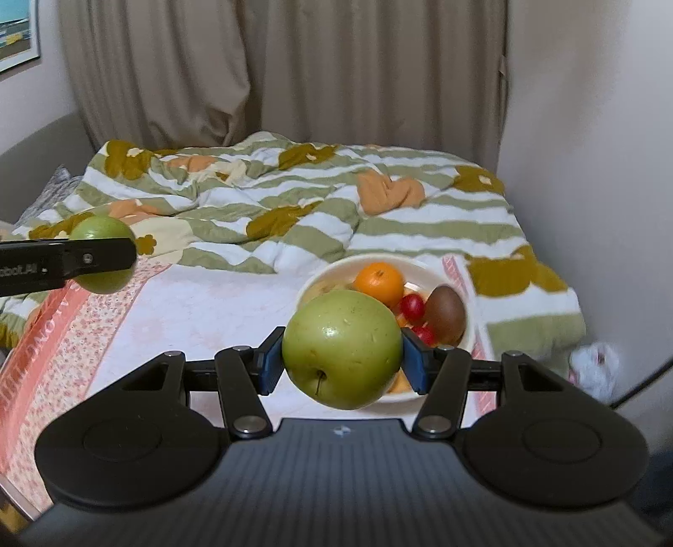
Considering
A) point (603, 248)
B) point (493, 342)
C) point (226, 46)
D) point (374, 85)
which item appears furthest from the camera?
point (374, 85)

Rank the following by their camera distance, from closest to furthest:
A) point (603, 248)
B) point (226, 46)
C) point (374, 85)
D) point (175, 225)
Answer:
point (603, 248) < point (175, 225) < point (226, 46) < point (374, 85)

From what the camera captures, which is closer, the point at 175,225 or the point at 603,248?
the point at 603,248

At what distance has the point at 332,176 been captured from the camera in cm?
103.6

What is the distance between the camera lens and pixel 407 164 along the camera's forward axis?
113.1cm

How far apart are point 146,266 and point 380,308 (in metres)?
0.51

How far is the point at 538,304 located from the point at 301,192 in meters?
0.73

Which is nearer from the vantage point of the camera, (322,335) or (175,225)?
(322,335)

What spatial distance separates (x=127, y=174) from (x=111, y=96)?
669 millimetres

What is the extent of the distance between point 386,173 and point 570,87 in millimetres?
709

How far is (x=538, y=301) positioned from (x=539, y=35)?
930 millimetres

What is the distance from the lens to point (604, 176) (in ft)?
1.87

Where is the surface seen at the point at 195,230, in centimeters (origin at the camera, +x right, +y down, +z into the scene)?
(-40.0, -7.9, 80.2)

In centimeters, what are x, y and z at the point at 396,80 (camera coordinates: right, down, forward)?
(23.8, -77.1, 119.2)

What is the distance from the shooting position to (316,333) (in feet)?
0.37

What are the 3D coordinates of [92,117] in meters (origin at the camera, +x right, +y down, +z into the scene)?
(-1.340, -0.767, 1.165)

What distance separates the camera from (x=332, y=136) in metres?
1.41

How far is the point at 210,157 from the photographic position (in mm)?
1116

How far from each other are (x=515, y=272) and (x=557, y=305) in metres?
0.11

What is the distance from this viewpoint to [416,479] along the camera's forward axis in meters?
0.04

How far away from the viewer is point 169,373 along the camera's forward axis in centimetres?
7.6

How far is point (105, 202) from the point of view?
915mm

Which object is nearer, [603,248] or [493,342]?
[493,342]
